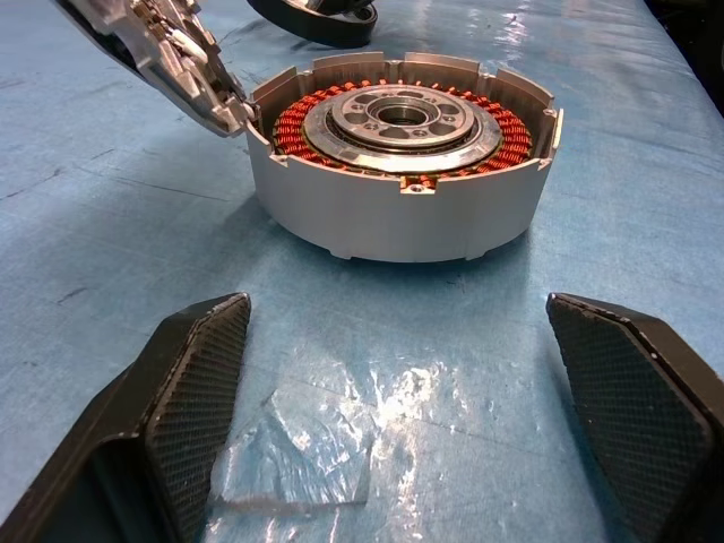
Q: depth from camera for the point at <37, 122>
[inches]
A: Close to 7.2 inches.
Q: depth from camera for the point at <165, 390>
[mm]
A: 65 millimeters from the camera.
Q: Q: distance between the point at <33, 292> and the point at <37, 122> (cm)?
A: I'd say 11.0 centimeters.
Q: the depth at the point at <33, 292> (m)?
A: 0.114 meters.
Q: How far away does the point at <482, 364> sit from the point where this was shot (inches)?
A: 4.1 inches or so.
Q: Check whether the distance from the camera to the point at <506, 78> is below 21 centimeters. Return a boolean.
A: True
